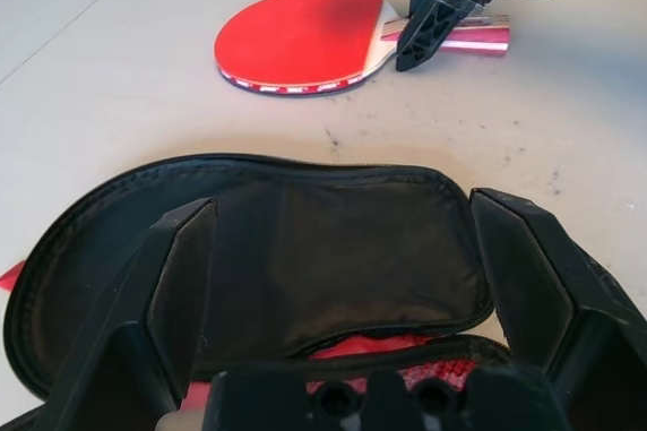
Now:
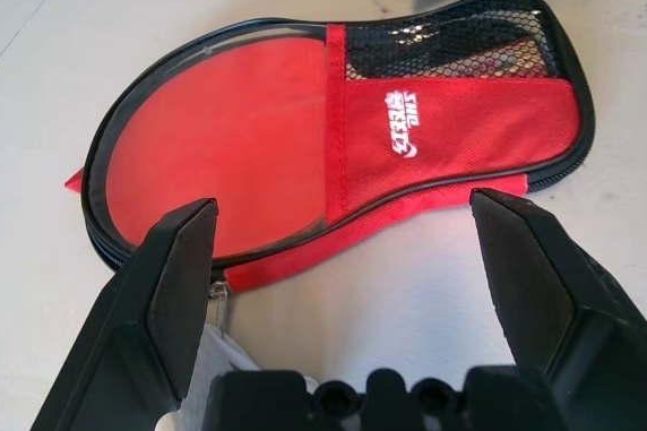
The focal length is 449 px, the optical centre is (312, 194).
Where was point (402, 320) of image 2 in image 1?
out of view
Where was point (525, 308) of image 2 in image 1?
on the gripper
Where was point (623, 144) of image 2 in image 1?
hidden
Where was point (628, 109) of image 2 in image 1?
hidden
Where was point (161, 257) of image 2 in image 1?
on the gripper
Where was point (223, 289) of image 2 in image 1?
hidden
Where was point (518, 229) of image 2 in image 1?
on the gripper
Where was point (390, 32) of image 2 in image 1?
[341, 171]
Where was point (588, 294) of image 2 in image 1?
on the gripper
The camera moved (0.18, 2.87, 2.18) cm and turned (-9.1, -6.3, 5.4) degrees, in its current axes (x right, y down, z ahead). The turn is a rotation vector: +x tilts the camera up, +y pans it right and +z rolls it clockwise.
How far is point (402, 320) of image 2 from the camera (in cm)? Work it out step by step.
Match in image 1: out of view, so can't triangulate
Depth ≈ 18.9 cm
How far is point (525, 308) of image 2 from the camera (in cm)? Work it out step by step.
Match in image 1: it moves with the camera, so can't triangulate
Depth ≈ 9.1 cm
